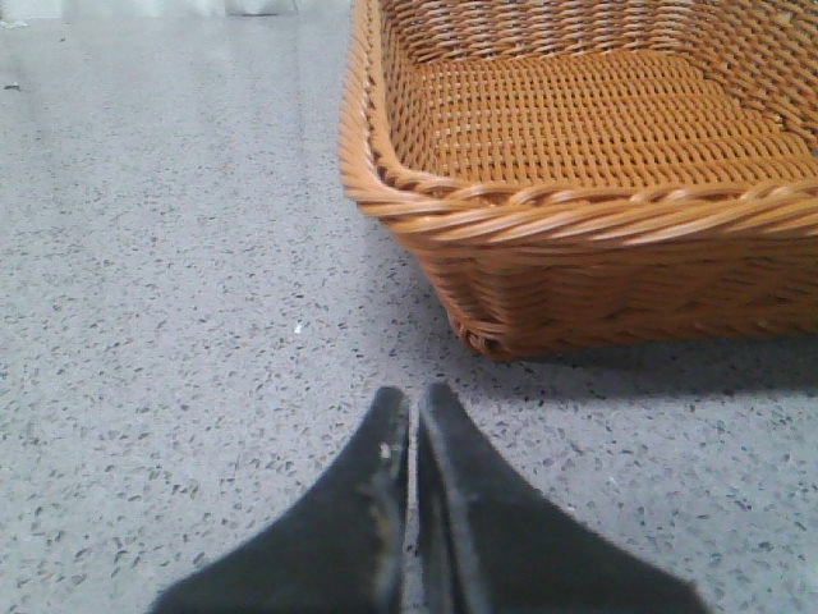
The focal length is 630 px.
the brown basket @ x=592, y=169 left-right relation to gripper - right
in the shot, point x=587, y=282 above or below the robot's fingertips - above
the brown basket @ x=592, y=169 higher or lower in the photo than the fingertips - higher
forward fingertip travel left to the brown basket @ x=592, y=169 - 7 in
